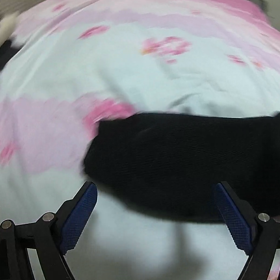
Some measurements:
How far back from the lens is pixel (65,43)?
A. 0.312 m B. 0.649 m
A

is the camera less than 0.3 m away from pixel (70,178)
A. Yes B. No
A

